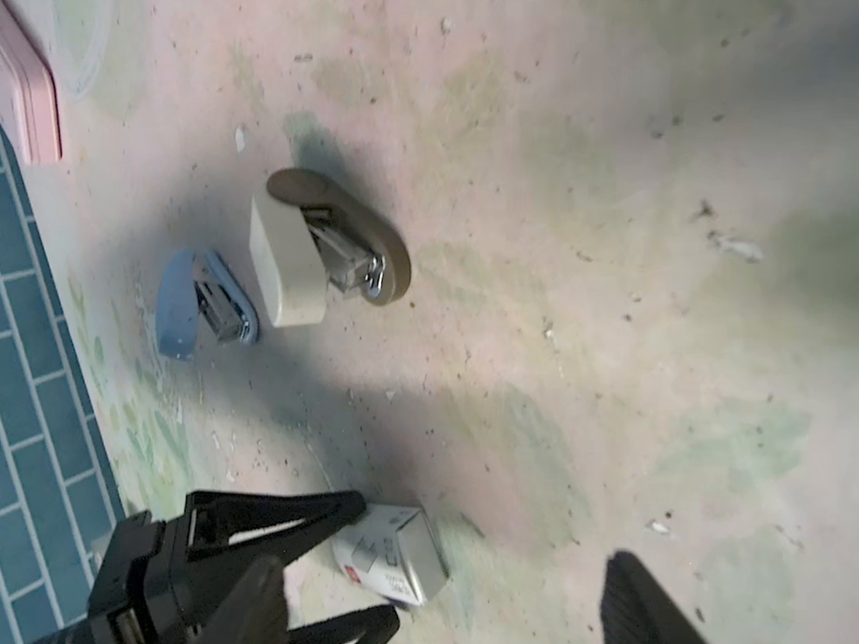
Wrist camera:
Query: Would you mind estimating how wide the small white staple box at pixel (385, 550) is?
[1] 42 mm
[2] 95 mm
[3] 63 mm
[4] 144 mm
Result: 1
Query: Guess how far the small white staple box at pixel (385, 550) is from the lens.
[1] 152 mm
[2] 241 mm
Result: 2
